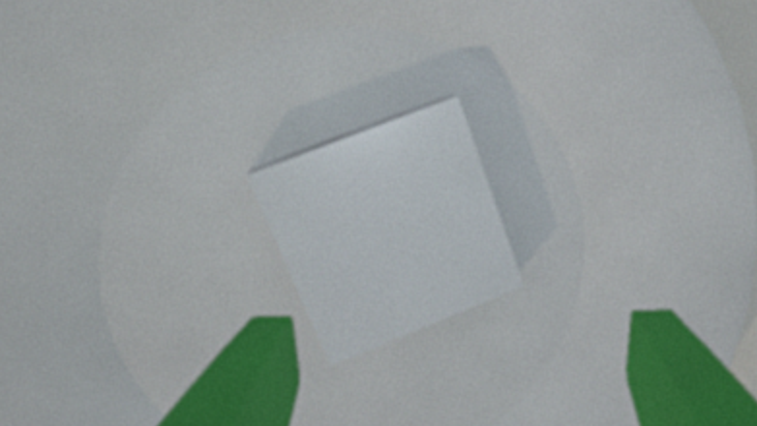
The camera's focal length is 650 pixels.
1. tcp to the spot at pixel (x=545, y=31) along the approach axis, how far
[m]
The spot at pixel (x=545, y=31) is 0.085 m ahead.
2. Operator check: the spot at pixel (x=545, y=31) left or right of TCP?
right
